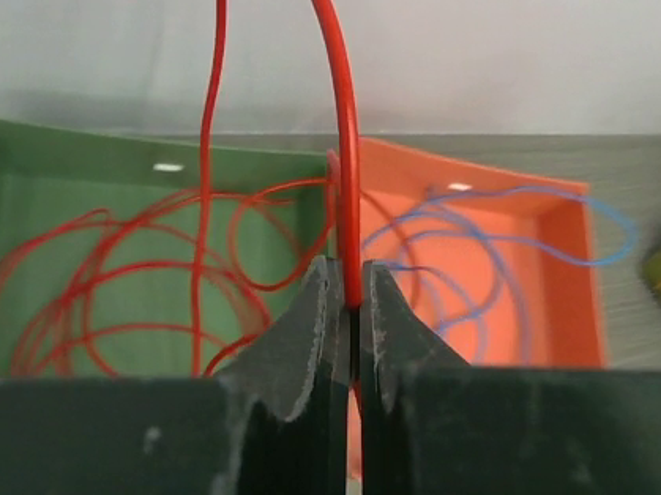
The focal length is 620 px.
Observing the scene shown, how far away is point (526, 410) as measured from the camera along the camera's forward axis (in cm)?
3.3

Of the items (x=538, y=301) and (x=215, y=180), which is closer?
(x=215, y=180)

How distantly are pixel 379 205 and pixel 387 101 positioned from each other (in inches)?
2.92

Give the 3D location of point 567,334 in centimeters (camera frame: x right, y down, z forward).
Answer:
(16.8, 6.2, 43.6)

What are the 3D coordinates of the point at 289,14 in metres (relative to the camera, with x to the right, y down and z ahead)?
(-0.021, -0.118, 0.307)

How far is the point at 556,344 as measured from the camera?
446 mm

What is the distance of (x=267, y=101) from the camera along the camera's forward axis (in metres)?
0.390

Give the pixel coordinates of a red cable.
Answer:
(341, 115)

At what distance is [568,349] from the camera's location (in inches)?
17.04

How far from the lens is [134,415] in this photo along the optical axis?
0.034 metres

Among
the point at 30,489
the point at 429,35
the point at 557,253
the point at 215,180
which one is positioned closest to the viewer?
the point at 30,489

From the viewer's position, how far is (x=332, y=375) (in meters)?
0.081

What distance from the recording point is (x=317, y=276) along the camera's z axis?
126 millimetres

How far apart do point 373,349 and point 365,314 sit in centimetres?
1.6

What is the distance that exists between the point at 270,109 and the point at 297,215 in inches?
2.84

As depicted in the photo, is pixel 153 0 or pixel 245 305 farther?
pixel 245 305

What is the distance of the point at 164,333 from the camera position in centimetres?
37.2

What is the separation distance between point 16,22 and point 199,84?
102 millimetres
